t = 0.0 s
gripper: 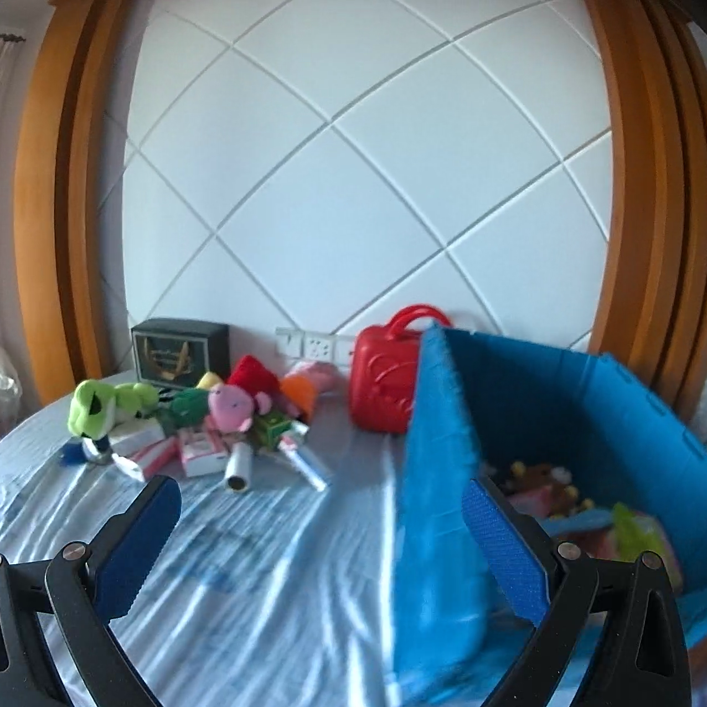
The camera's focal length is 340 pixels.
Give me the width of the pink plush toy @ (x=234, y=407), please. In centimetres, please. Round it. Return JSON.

{"value_cm": 9}

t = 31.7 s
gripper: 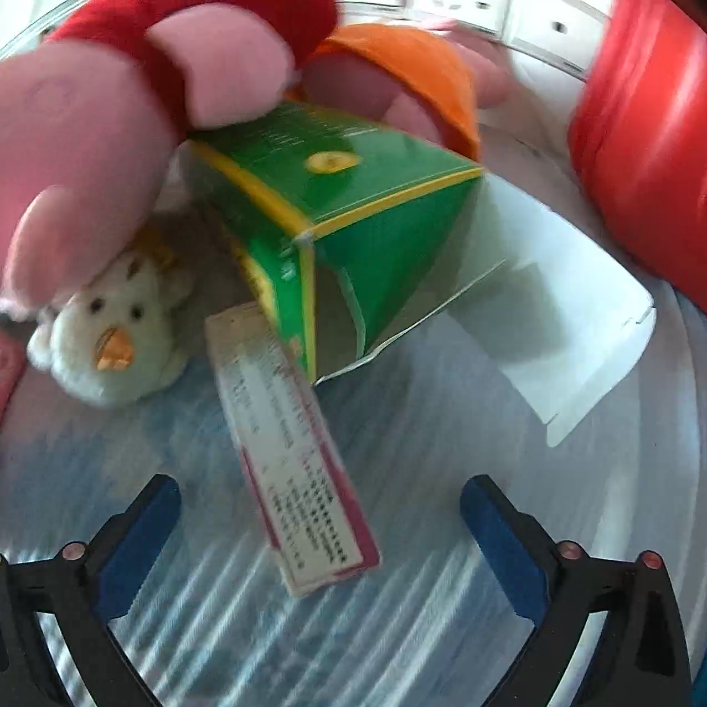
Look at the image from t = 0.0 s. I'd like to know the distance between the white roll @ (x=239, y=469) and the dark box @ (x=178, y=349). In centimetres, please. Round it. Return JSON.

{"value_cm": 42}

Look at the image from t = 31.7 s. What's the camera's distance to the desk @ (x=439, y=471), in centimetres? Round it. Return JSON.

{"value_cm": 11}

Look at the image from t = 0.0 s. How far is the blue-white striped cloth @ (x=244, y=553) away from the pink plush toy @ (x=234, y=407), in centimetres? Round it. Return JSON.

{"value_cm": 29}

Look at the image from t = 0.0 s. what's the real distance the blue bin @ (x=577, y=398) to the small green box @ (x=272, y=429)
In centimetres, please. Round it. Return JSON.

{"value_cm": 64}

